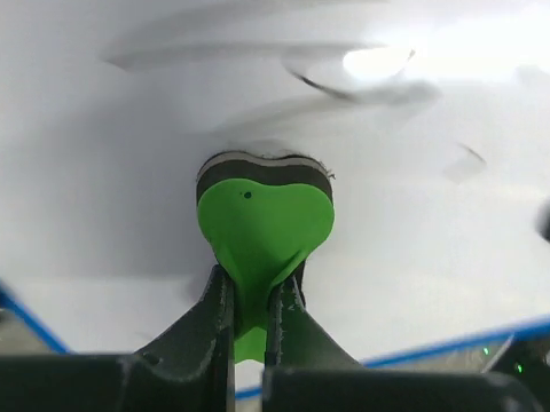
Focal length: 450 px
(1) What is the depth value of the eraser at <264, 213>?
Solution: 118 mm.
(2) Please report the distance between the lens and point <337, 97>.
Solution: 125 mm.
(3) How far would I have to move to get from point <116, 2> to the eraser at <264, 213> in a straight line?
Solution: 67 mm.
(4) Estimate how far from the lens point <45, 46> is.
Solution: 124 mm.
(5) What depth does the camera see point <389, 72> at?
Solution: 121 mm.
